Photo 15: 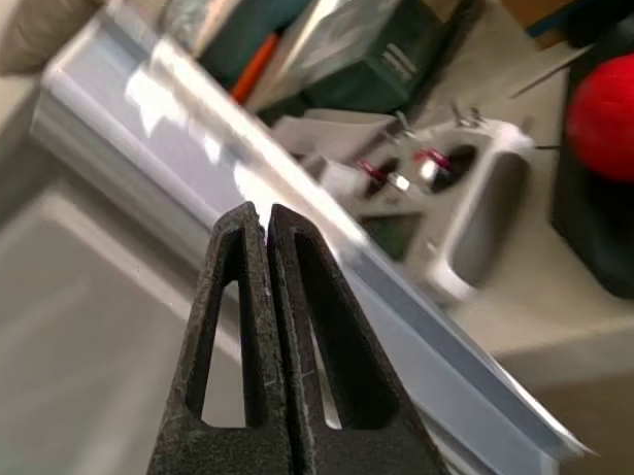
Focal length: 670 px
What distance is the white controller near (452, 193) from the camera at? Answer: 21.1 inches
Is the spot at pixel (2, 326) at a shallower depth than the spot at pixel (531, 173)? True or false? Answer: True
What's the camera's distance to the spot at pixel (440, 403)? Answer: 15.9 inches
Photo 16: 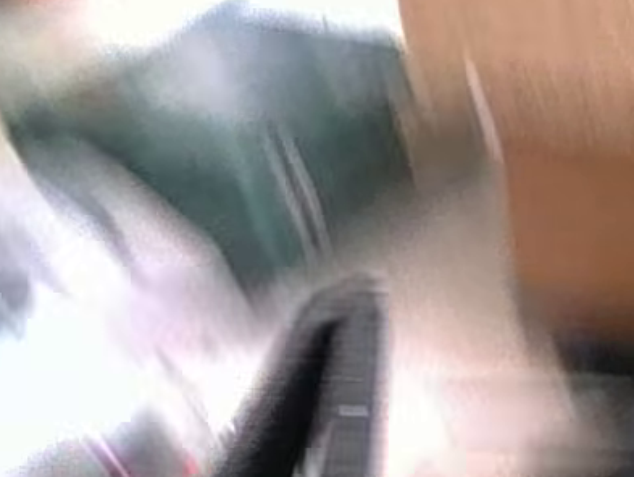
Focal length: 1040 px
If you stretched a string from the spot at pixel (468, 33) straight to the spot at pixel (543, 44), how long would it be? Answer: 1.3 inches
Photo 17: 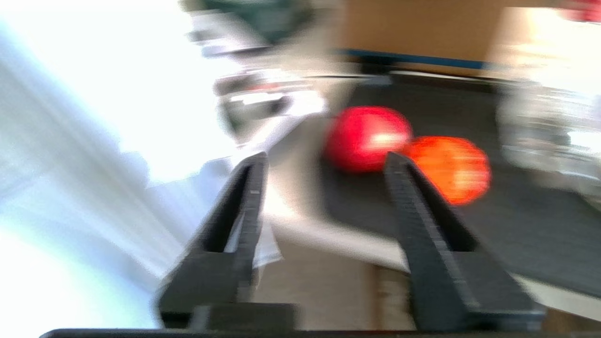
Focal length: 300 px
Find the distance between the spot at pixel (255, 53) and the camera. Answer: 26.4 inches
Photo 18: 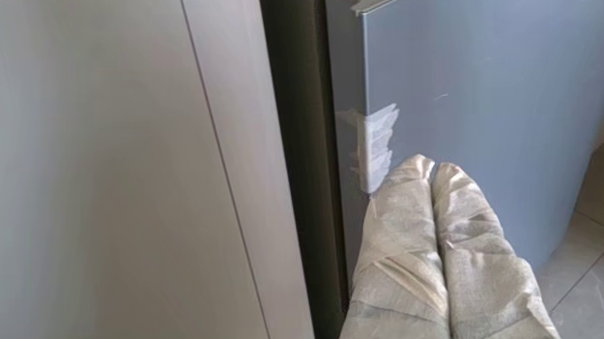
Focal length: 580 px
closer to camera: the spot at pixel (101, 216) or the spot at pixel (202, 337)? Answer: The spot at pixel (101, 216)
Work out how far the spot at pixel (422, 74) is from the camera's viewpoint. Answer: 22.0 inches
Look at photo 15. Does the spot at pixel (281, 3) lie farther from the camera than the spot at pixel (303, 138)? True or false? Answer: True
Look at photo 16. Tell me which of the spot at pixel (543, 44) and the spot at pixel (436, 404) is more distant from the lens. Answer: The spot at pixel (436, 404)
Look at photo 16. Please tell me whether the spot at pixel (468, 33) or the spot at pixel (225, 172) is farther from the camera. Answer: The spot at pixel (225, 172)
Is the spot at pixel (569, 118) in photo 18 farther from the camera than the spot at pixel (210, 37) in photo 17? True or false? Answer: True
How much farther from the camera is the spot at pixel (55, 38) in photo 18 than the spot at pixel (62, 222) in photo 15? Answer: 3.3 inches
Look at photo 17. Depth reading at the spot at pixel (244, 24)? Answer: 26.1 inches
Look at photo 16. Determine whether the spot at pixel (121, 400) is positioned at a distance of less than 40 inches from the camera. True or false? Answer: True
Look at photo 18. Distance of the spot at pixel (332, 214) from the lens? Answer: 26.5 inches
